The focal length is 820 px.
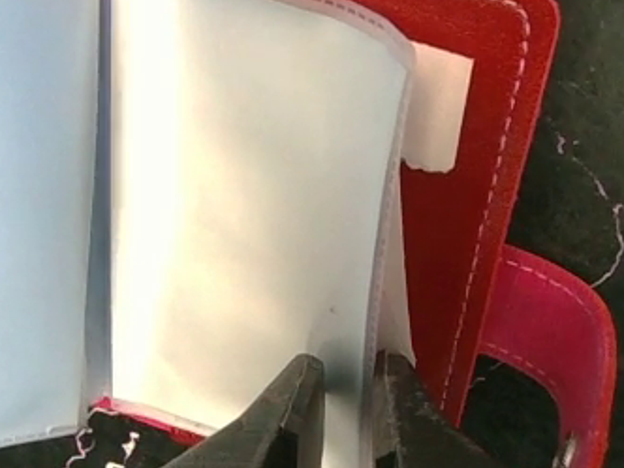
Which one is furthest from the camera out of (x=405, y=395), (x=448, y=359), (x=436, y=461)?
(x=448, y=359)

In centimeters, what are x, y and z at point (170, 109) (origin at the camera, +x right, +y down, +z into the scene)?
(-2.2, -2.0, 13.4)

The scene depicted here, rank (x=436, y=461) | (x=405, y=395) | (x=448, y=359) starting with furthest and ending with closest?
(x=448, y=359), (x=405, y=395), (x=436, y=461)

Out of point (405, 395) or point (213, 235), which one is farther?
point (213, 235)

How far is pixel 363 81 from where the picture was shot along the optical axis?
4.74 inches

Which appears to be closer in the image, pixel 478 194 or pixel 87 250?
pixel 478 194

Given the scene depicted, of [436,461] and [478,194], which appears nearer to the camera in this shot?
[436,461]

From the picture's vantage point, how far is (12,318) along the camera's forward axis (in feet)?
0.473

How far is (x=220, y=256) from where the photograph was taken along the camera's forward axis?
14.1cm

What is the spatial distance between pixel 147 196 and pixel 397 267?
0.146 feet

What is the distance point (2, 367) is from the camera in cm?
14.7

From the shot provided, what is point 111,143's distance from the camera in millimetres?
139

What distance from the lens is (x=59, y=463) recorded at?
0.198 meters

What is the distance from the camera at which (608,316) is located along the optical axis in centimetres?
12.9

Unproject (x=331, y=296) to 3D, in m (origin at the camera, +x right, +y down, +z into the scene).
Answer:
(0.004, 0.010, 0.136)

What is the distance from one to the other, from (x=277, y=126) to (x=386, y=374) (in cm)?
4.3

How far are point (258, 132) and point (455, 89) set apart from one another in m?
0.031

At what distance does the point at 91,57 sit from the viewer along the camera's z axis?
0.133 meters

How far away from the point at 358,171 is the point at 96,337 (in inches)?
2.48

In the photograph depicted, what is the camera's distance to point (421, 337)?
0.139 m

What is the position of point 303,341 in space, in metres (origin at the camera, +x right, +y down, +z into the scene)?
(-0.001, 0.019, 0.142)
